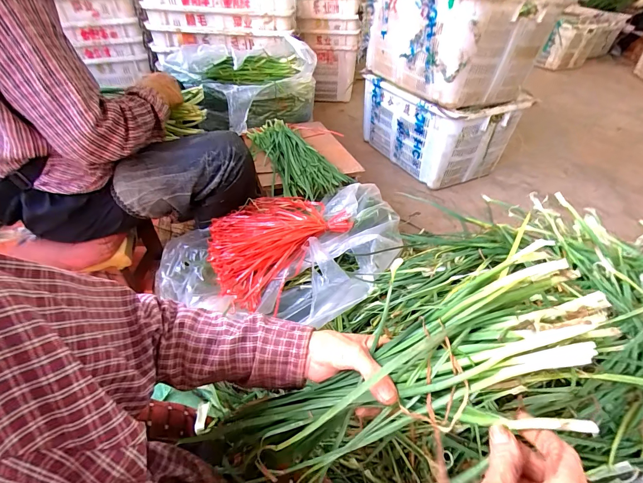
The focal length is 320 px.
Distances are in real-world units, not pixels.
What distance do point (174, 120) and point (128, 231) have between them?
321mm

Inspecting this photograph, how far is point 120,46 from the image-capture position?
57.88 inches

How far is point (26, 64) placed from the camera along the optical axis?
1.610 feet

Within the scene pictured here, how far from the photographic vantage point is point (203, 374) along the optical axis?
0.366m

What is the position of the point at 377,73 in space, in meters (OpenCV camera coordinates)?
(0.255, -0.766, 1.467)

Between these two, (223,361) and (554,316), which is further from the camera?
(223,361)

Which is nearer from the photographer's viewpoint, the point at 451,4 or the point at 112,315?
the point at 112,315

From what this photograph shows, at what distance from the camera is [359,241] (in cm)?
77.1

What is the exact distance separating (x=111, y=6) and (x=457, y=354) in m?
1.841

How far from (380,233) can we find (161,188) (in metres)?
0.523

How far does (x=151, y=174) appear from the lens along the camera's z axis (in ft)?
2.369

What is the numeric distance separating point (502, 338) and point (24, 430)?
13.31 inches

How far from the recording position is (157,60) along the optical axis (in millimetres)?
1443

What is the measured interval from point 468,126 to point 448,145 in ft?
0.321

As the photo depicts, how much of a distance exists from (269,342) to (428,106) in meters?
1.236

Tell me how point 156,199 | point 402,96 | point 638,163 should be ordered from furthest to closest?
point 638,163 > point 402,96 > point 156,199

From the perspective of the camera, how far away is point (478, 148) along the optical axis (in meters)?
1.374

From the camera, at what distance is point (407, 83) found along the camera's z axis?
1.303 meters

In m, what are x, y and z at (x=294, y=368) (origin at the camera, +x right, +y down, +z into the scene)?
(-0.030, 0.141, 0.357)

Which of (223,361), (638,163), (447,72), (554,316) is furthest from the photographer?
(638,163)

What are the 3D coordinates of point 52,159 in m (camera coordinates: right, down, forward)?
(-0.524, -0.159, 0.627)

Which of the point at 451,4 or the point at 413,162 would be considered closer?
the point at 451,4

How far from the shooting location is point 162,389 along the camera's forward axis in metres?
0.549
